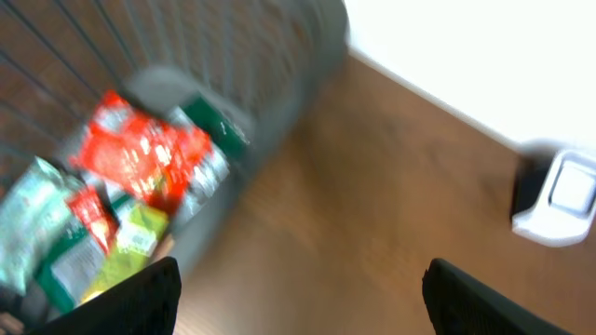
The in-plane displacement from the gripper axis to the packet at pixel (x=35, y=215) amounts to 309 millimeters to the left and 132 millimeters down.
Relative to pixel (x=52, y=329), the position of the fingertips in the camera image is higher.
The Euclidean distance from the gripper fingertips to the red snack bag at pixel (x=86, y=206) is 371 millimeters.
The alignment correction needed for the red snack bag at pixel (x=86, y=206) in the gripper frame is 258 millimeters to the left and 129 millimeters down.
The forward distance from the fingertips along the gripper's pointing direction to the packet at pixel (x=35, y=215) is 218 millimeters.
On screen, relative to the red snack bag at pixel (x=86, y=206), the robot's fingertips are lower.
